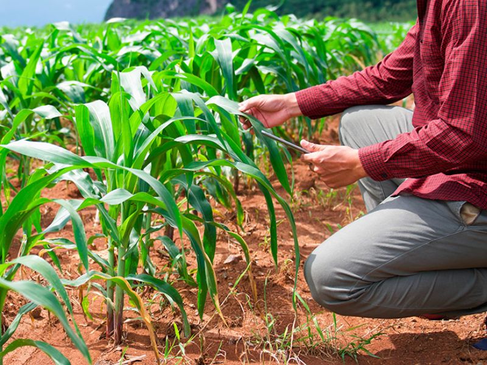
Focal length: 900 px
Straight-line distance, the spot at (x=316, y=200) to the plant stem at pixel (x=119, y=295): 4 feet.
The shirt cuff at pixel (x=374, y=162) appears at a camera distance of 8 feet.
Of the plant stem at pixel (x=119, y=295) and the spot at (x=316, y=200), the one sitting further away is the spot at (x=316, y=200).
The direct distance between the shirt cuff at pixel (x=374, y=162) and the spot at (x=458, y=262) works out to 1 foot.
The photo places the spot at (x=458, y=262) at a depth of 8 feet.
